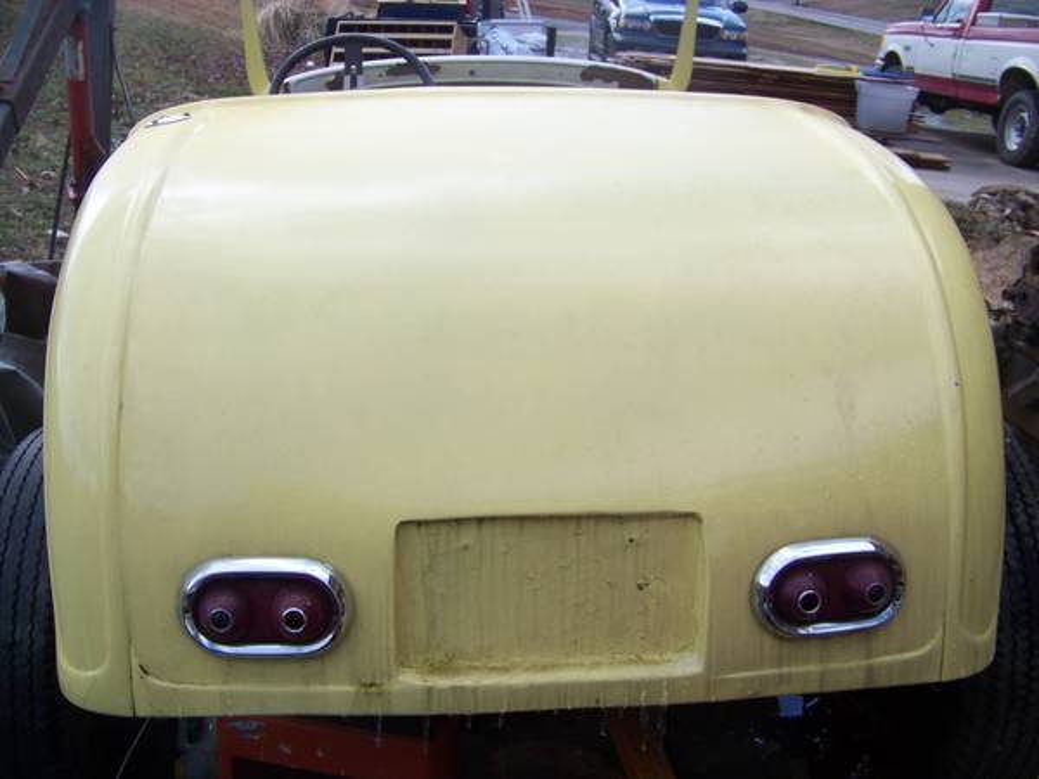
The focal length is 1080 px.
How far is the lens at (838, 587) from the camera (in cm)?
125.0
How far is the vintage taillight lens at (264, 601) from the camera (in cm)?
120.5
